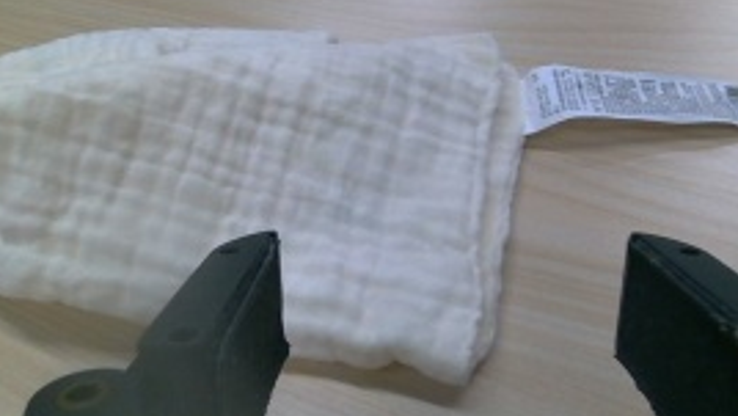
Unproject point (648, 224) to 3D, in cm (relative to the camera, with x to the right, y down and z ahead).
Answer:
(8.6, 0.5, 17.9)

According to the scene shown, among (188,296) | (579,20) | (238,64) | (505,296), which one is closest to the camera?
(188,296)

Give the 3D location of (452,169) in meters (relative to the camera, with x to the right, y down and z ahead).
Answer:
(0.027, -0.012, 0.189)

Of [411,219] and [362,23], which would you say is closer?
[411,219]

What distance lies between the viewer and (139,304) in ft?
0.565

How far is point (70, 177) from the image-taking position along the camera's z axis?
179 mm

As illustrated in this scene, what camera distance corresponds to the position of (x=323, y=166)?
0.604ft

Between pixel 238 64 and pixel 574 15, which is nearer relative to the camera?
pixel 238 64

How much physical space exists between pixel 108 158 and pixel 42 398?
0.127m

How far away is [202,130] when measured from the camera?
0.183 m

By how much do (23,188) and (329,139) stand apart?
3.51 inches

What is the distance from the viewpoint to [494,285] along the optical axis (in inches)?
6.55

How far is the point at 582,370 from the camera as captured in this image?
0.147 m

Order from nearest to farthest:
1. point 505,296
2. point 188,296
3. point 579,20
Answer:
point 188,296, point 505,296, point 579,20

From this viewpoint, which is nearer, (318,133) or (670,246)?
(670,246)

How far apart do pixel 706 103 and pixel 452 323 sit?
137 mm

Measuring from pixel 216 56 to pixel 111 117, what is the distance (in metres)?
0.036

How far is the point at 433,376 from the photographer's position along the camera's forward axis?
151 mm

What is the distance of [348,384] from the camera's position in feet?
0.502

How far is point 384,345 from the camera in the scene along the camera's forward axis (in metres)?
0.153

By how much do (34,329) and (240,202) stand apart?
7.2 centimetres

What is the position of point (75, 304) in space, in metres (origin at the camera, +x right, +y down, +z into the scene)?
(-0.084, 0.028, 0.174)
